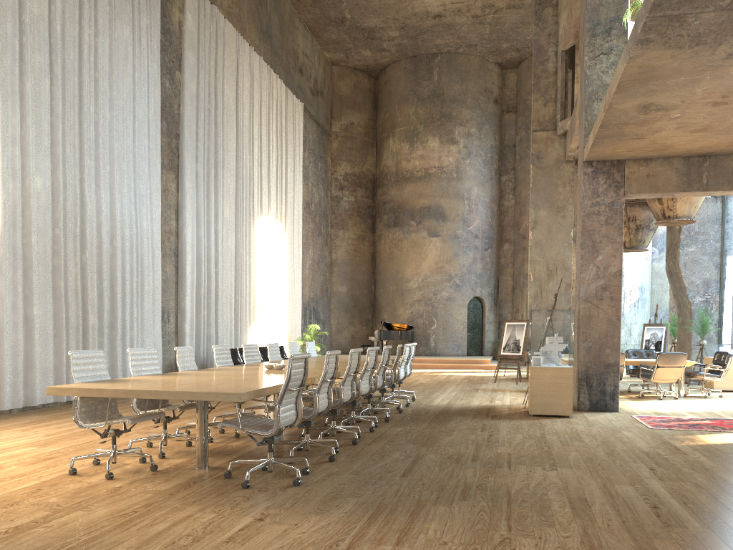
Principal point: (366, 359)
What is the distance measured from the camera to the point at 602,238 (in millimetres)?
9659

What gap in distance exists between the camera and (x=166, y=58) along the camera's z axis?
12.8 m

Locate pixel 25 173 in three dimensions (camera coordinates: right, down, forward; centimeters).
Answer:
(-486, -266, 897)

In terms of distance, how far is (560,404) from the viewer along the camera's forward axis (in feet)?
29.6

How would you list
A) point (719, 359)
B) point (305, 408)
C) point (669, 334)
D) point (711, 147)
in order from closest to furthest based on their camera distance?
point (305, 408) → point (711, 147) → point (719, 359) → point (669, 334)

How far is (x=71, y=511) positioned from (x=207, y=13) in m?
13.4

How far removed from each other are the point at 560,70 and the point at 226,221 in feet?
30.5

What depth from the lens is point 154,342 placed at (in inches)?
484

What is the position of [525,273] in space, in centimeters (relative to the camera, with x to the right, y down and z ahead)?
(603, -330, 2392)

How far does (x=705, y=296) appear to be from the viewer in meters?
15.2

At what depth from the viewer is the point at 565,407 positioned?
900 centimetres

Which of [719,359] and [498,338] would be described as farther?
[498,338]

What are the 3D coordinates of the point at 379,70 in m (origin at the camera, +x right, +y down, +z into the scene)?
(0.50, -11.45, 24.88)

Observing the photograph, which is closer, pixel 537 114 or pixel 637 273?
pixel 537 114

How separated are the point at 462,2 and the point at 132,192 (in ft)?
44.9

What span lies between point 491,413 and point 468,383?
572cm

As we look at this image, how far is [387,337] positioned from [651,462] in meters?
16.8

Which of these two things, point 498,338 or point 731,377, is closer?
point 731,377

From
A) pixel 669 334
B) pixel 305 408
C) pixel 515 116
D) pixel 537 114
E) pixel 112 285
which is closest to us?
pixel 305 408

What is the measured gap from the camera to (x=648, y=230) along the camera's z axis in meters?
17.9

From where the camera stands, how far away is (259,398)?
11.3 m

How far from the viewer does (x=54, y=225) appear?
956 centimetres

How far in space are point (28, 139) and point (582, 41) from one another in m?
8.55
